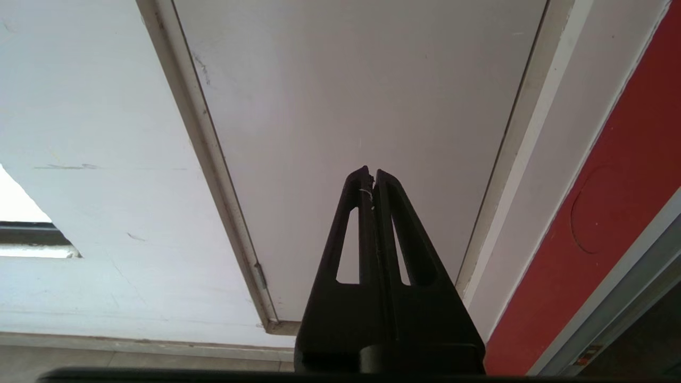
Is the surface at 9,243 nearer to the point the photo was taken from than the plain white panel at 345,80?
Answer:
no
Could you check which is nearer to the camera, the surface at 126,296 or the surface at 468,247?
Answer:
surface at 468,247
Compare the depth of the surface at 117,187 and the surface at 9,306; which is closer to the camera?
Answer:
surface at 117,187
The surface at 575,284 or the surface at 556,30: which one is farther away from the camera?
Answer:
surface at 575,284
